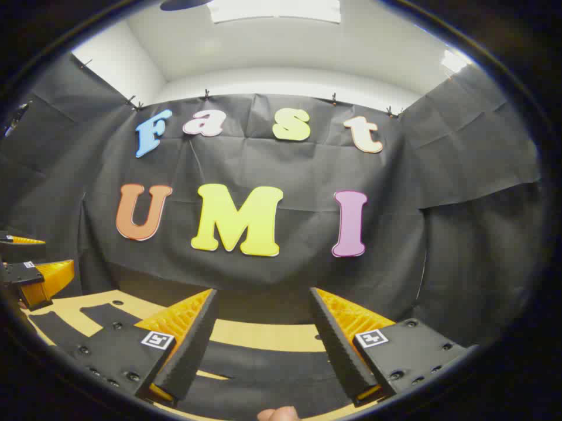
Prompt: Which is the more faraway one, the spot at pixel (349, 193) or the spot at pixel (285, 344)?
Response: The spot at pixel (349, 193) is the more distant one.

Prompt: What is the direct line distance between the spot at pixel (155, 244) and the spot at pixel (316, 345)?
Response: roughly 782 mm

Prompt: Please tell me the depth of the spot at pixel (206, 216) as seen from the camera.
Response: 705 mm, roughly.

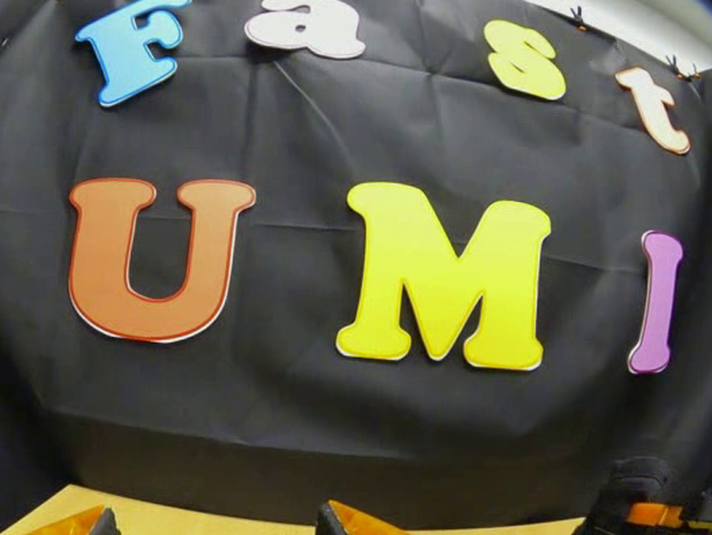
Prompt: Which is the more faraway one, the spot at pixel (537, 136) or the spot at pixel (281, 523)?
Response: The spot at pixel (537, 136) is the more distant one.

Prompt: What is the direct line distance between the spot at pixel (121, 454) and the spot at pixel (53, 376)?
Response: roughly 194 mm

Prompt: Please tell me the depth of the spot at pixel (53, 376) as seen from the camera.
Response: 558 mm, roughly.

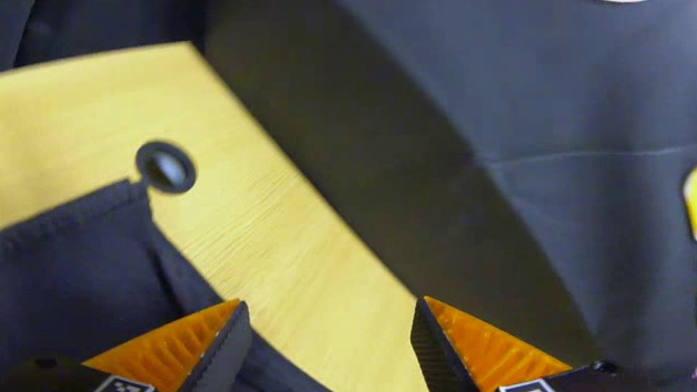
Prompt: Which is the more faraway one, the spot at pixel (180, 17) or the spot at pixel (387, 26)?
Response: The spot at pixel (180, 17) is the more distant one.

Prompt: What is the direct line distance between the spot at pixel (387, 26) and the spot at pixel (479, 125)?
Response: roughly 113 mm

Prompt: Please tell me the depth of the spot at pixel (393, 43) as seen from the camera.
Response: 245 mm, roughly.

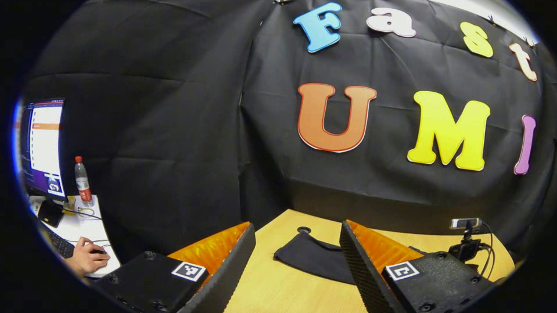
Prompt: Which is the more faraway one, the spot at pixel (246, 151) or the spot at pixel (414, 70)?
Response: The spot at pixel (246, 151) is the more distant one.

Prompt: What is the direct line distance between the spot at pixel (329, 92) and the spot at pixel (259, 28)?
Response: roughly 671 mm

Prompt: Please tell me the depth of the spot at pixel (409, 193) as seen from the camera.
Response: 543 mm, roughly.

